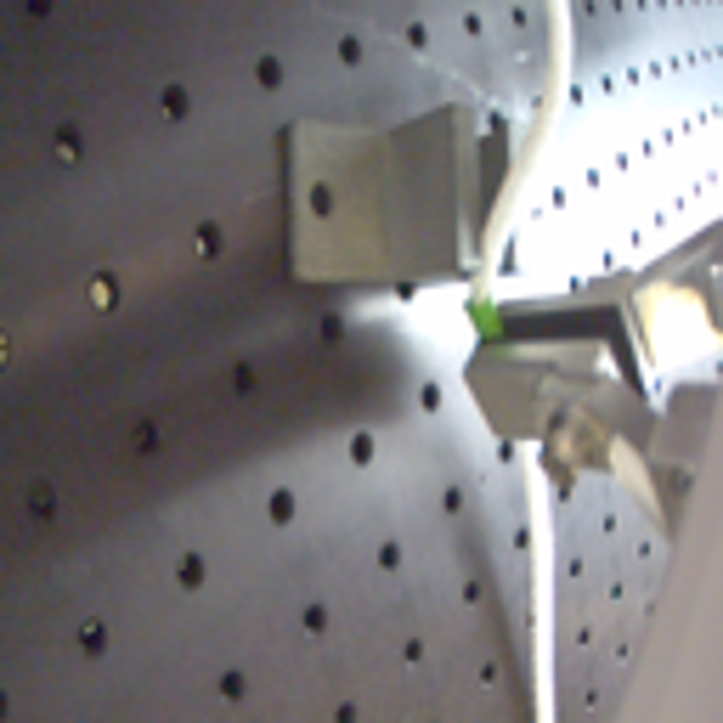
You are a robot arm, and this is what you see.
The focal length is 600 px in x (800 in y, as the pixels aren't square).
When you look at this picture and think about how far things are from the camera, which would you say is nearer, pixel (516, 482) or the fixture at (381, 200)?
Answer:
The fixture at (381, 200).
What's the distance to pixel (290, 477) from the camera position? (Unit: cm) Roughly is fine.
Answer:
14 cm.
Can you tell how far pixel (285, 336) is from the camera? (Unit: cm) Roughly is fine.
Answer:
14 cm.
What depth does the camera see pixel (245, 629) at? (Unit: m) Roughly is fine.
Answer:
0.13 m.
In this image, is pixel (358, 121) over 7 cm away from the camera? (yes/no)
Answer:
Yes.
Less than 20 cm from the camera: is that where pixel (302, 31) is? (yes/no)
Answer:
Yes.
